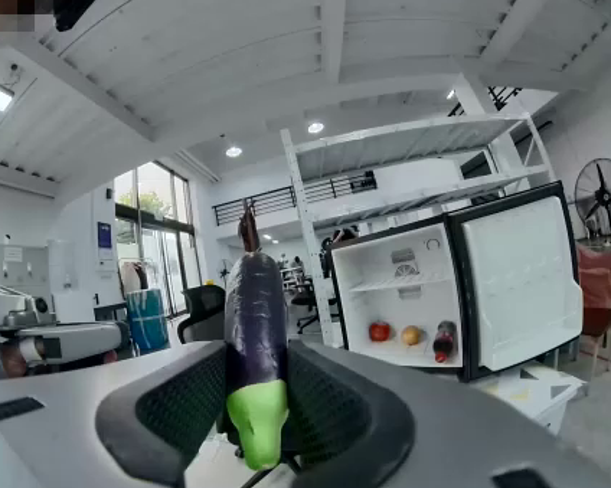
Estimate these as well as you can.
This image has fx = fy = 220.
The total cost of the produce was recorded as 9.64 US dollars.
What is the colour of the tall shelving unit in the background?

White

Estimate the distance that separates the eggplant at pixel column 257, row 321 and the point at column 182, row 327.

0.98m

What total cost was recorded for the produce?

The recorded total cost of the produce was 9.64 US dollars.

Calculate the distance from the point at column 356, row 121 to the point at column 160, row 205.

5.46m

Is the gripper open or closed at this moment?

Closed around an object

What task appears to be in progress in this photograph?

The gripper appears to be carrying an eggplant, possibly to place it in the open refrigerator.

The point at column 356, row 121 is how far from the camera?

5.17m

